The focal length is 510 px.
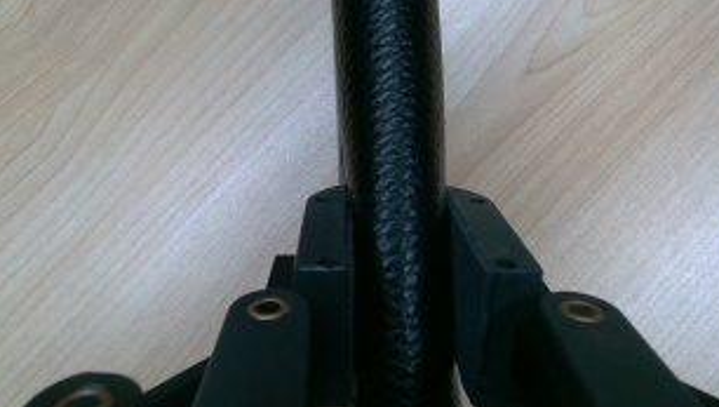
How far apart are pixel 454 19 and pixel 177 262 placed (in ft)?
0.453

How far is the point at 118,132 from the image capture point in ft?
0.653

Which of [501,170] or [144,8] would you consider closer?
[501,170]

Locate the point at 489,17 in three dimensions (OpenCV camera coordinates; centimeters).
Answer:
(4.9, -7.0, 19.3)

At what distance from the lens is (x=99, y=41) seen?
0.209 m

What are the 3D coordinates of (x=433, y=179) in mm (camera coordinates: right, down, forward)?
(14, -4, 98)

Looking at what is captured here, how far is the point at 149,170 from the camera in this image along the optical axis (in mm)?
194

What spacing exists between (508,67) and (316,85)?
72mm

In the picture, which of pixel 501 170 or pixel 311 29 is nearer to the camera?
pixel 501 170

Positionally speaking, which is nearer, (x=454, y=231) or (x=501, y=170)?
(x=454, y=231)

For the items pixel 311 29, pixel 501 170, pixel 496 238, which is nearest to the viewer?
pixel 496 238

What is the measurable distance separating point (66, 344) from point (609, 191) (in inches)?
7.86

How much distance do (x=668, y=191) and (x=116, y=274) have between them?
7.74 inches

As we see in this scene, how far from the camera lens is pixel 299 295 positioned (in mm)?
78

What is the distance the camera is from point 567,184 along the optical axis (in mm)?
176

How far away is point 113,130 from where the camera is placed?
200 millimetres

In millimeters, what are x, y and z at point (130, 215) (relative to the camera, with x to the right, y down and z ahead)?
(-87, 4, 191)

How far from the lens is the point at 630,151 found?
6.96 inches

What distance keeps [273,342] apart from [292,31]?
16.1cm

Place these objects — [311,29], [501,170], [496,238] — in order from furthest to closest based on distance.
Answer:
1. [311,29]
2. [501,170]
3. [496,238]

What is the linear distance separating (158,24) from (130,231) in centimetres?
8.7

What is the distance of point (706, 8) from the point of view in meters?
0.185

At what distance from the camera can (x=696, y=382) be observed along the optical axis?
159mm
